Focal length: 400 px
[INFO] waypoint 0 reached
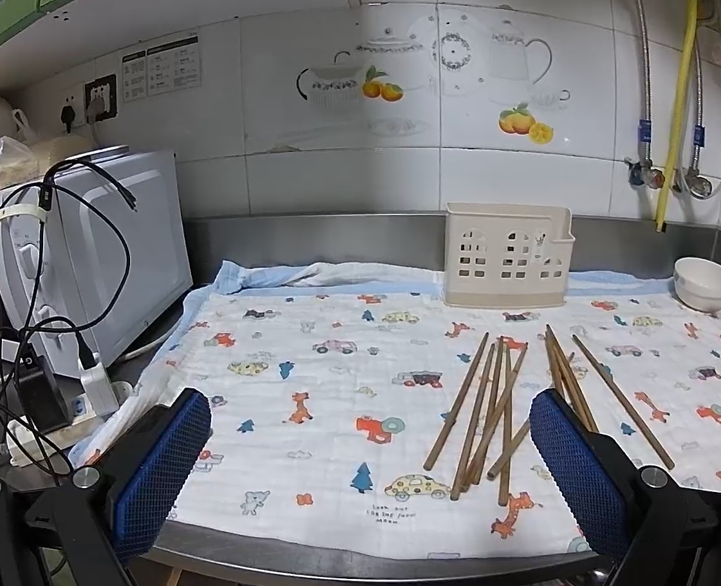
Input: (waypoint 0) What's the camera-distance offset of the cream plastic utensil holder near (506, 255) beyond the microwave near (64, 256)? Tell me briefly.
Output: Around 7.3 inches deeper.
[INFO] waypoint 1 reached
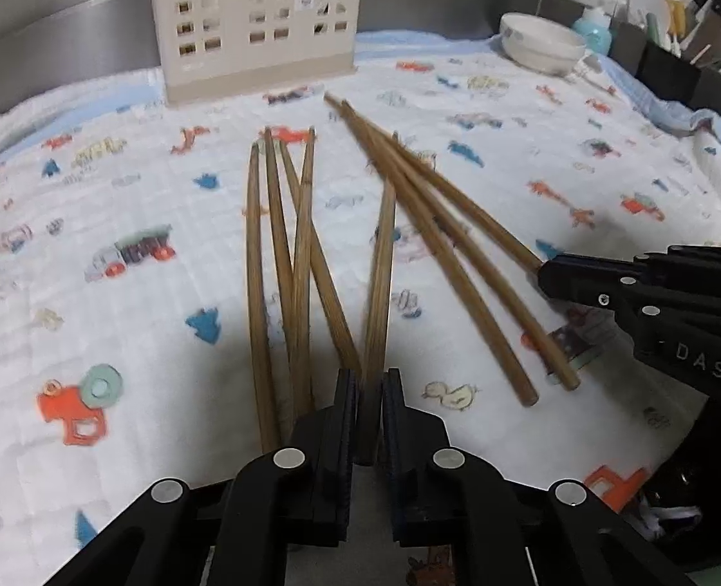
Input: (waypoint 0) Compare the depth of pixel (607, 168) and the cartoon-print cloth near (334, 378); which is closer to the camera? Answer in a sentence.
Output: The cartoon-print cloth near (334, 378) is closest.
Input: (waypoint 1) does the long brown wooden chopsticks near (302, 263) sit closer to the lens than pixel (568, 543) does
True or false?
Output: False
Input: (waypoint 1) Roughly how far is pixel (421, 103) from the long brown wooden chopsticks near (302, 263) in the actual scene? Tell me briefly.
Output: Approximately 8.5 inches.
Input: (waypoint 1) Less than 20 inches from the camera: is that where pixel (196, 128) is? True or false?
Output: True
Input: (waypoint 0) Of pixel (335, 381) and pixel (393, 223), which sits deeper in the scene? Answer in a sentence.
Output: Pixel (393, 223) is the more distant one.
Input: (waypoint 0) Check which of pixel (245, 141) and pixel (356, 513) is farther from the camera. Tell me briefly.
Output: Pixel (245, 141), by depth.
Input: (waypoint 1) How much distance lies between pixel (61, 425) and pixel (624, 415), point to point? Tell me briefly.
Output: Just about 9.5 inches.
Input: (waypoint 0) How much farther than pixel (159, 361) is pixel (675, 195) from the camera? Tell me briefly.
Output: Close to 6.7 inches.
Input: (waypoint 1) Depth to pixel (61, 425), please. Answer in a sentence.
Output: It's about 4.9 inches away.
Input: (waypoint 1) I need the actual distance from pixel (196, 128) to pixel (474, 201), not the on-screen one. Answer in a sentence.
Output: They're about 8.5 inches apart.
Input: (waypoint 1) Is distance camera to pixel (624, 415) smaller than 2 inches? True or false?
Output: False
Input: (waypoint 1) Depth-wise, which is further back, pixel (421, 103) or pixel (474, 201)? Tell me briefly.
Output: Farther: pixel (421, 103)
